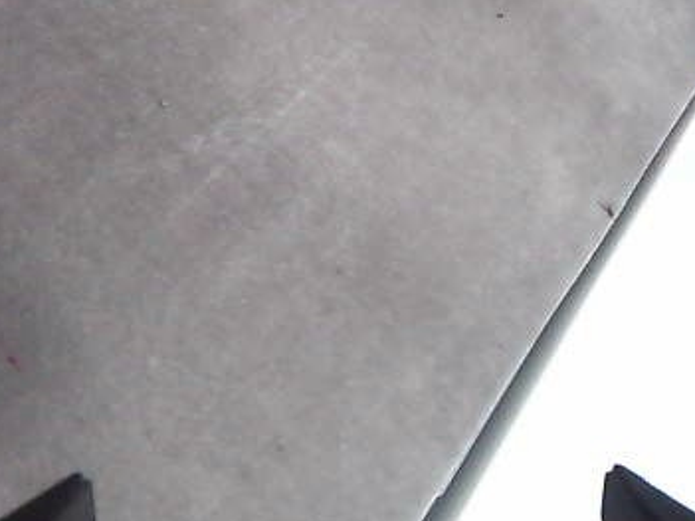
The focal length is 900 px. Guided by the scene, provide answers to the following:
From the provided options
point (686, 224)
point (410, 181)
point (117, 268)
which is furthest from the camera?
point (686, 224)

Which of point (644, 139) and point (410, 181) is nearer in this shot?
point (410, 181)

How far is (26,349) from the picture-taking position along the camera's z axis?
28.7cm

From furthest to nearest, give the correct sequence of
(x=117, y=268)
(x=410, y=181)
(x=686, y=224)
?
(x=686, y=224), (x=410, y=181), (x=117, y=268)

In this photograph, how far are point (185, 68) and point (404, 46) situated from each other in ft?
0.348

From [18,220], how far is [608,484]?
0.233 m

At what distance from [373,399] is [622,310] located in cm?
14.1

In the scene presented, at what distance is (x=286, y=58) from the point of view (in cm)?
36.8

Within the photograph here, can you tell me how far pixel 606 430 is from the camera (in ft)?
1.266

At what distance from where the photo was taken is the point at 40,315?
29.2 cm

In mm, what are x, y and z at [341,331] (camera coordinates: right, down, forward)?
(-2, 27, 342)

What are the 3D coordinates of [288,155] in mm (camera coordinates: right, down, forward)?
(-23, -41, 355)

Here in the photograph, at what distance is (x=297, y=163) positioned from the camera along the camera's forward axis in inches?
14.00

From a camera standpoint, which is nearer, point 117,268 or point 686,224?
point 117,268

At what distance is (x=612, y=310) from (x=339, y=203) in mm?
142

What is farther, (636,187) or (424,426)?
(636,187)

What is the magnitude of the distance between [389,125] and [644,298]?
14.8 cm

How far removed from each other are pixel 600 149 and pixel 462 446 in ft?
0.571

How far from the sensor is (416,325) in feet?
1.178

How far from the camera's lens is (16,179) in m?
0.302

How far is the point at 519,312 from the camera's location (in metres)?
0.386

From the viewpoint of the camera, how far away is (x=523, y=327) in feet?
1.259

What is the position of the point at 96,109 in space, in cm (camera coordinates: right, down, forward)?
(-9.0, -5.4, 32.2)
